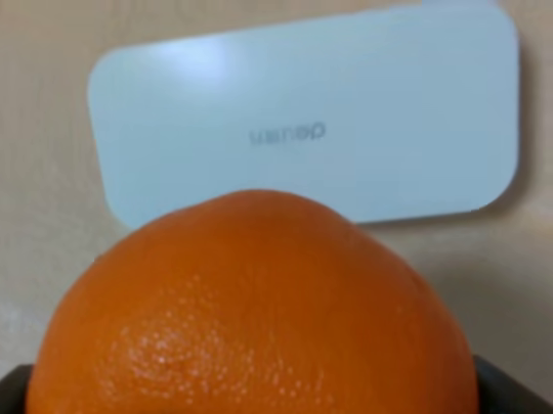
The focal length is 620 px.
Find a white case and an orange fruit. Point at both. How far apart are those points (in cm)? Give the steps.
White case: at (307, 123), depth: about 18.8 cm
Orange fruit: at (251, 353), depth: about 7.9 cm
Difference in the image plane: about 5.5 cm
Depth difference = 18.8 - 7.9 = 10.9 cm
Straight-line distance = sqrt(difference in the image plane^2 + depth difference^2) = sqrt(5.5^2 + 10.9^2) = 12.2 cm
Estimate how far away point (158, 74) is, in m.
0.193
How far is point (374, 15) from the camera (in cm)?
17.9
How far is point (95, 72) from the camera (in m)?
0.200
